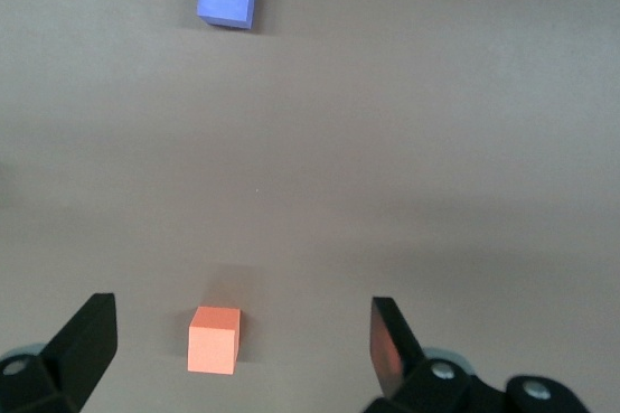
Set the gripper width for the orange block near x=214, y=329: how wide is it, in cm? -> 6.4 centimeters.
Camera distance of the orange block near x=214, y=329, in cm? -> 56.1 centimeters.
